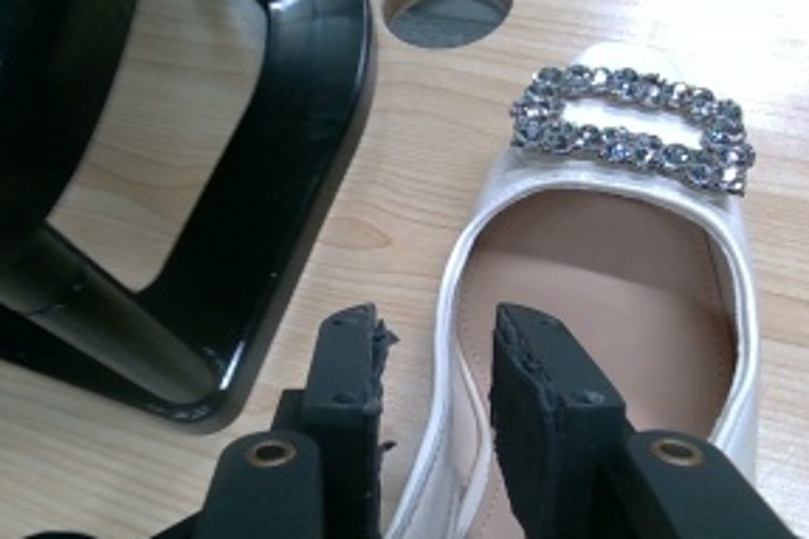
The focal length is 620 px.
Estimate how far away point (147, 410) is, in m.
0.172
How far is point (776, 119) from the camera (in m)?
0.192
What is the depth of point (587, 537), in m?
0.078
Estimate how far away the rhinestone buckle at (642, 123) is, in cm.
14.3
